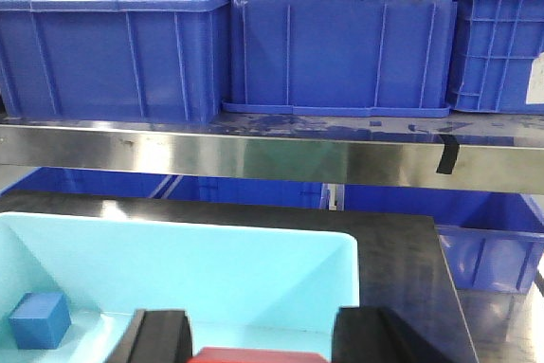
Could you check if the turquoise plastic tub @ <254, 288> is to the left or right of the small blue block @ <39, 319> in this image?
right
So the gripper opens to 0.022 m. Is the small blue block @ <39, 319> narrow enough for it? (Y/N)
N
